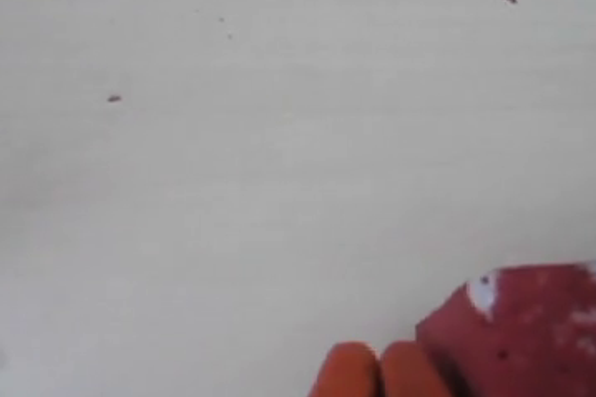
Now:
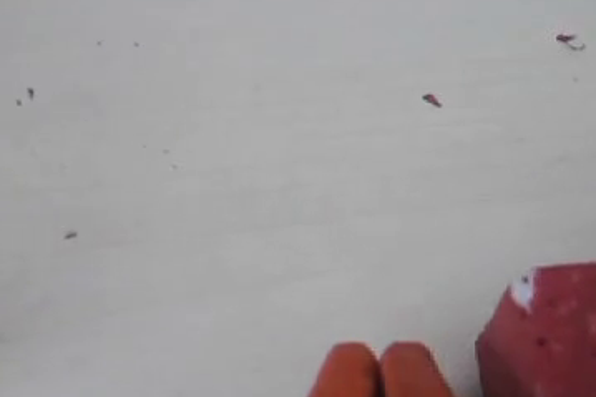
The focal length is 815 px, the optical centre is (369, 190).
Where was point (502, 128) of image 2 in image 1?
[578, 34]
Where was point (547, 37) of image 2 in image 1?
out of view
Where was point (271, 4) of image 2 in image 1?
out of view
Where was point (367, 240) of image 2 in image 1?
[433, 136]
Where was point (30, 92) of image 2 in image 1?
out of view
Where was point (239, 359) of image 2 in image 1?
[294, 246]
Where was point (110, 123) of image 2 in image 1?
out of view
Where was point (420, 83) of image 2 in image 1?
out of view
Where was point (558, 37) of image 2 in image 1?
out of view
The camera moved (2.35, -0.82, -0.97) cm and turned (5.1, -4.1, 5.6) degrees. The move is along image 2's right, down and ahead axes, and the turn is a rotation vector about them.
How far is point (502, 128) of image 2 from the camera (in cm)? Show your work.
Same point in image 1: (578, 34)
Lens distortion: small
With the camera's turn undone = (578, 34) rotated by (-5.1, 4.1, -5.6) degrees = (625, 83)
Shift in x = 625 - 502 = 123 px
Pixels from centre = 625 - 369 = 256 px
Depth = (focal length · move right - pixels from centre · move ahead) / shift = (815 · 2.35 - 256 · (-0.97)) / 123 = (1915.25 - (-248.32)) / 123 = 2163.57 / 123 = 17.6 cm
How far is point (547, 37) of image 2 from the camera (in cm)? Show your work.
Same point in image 1: out of view, so can't triangulate
Depth by eye ≈ 18.6 cm
